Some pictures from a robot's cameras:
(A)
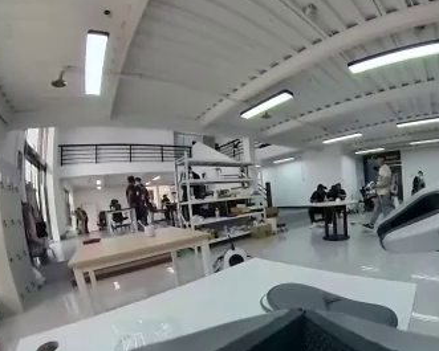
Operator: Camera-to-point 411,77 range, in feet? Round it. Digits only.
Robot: 7
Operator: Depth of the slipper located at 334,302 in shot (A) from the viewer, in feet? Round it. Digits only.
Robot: 1
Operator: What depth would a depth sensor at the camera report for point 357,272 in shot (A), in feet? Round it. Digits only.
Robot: 6
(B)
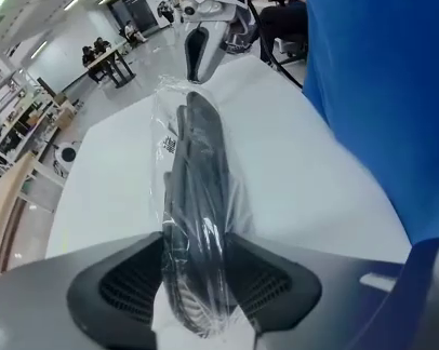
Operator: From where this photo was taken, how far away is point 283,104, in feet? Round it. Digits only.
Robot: 1
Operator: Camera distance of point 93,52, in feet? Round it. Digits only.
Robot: 8
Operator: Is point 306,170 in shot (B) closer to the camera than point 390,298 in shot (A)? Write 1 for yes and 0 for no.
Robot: 1
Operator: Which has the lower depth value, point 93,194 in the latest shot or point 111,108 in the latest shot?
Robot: point 93,194 in the latest shot
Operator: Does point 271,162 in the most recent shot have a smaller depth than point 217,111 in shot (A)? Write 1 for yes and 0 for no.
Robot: 1
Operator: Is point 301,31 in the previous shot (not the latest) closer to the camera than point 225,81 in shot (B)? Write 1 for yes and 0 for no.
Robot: 0
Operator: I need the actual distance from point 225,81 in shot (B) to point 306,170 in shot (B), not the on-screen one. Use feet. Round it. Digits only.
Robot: 1
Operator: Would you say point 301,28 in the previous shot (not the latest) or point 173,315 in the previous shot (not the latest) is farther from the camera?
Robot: point 301,28 in the previous shot (not the latest)
